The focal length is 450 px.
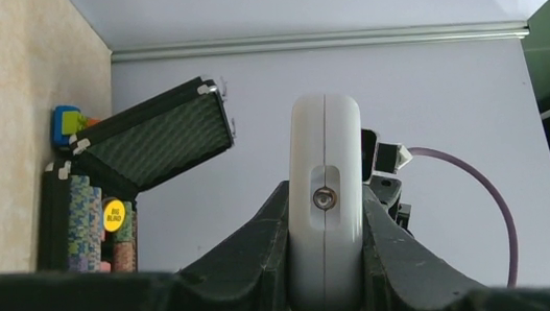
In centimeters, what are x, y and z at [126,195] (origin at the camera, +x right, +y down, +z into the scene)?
(-25.7, 6.9, 82.5)

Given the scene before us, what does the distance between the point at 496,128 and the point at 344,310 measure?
1.00 meters

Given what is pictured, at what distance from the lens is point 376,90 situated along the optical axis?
3.233 feet

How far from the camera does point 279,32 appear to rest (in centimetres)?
98.0

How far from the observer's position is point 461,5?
3.011 feet

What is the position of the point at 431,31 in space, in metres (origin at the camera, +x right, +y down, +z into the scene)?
(0.360, -0.284, 0.993)

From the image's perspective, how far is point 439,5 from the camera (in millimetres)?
914

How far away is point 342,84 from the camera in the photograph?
0.99 metres

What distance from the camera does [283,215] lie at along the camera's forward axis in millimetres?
114

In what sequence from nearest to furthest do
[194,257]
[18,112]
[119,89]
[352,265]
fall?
[352,265] < [18,112] < [194,257] < [119,89]

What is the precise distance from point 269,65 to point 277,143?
181 mm

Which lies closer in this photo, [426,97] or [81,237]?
[81,237]

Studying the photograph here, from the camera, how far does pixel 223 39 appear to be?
38.54 inches

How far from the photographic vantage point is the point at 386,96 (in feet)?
3.22

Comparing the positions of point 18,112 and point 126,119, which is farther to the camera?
point 126,119

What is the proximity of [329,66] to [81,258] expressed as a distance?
0.63m

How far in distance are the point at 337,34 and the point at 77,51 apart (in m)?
0.52

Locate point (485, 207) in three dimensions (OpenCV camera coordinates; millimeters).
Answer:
(452, 111, 928)

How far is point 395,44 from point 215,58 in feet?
1.34

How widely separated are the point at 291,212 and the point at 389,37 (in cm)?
96.5

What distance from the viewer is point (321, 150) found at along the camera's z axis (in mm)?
108

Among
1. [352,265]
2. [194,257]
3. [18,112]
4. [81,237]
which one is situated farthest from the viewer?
[194,257]
